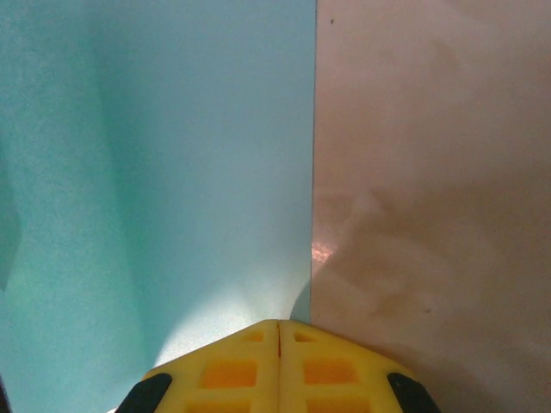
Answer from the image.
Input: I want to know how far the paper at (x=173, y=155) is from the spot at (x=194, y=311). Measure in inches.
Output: 2.1in
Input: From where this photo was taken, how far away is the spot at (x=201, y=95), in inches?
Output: 3.5in
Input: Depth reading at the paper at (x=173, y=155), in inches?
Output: 4.0in
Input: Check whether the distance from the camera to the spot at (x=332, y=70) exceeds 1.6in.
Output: yep
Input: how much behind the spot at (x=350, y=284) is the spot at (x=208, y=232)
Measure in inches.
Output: 1.1in
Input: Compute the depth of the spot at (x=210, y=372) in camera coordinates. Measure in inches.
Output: 2.7in
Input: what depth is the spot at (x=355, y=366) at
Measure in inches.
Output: 2.7in
